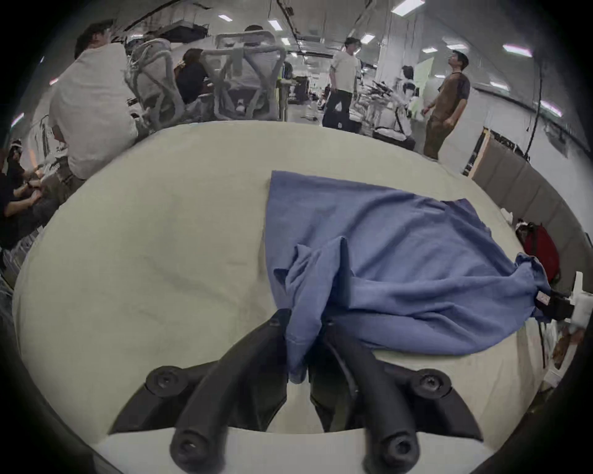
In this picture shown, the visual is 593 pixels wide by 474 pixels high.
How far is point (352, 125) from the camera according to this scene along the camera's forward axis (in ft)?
9.374

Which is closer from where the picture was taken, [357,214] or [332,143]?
[357,214]

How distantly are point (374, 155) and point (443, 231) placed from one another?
0.380m

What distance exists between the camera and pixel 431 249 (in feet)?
0.679

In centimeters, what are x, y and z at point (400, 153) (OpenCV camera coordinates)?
(44.9, -36.5, 62.2)

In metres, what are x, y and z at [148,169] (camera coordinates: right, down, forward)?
(-0.383, -0.176, 0.326)

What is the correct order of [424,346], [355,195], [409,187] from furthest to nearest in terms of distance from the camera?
[409,187]
[355,195]
[424,346]

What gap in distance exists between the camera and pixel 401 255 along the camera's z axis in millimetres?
193

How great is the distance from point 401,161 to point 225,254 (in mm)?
657

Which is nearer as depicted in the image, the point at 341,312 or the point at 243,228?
the point at 341,312

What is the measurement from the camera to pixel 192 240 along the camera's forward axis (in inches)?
7.50

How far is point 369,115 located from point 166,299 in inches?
166.39

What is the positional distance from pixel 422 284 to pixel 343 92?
4040mm

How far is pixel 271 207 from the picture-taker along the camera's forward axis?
240 millimetres

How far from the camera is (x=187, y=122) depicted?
3.186 ft

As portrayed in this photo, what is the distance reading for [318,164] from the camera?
0.381m

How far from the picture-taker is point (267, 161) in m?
0.365

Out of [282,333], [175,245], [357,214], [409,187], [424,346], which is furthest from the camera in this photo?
[409,187]

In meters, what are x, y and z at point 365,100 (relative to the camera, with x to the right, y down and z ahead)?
(1.377, -2.748, 2.652)

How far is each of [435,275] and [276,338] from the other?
0.213 meters

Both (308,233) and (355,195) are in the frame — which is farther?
(355,195)

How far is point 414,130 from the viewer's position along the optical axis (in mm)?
2460

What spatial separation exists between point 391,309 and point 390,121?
356.7 cm
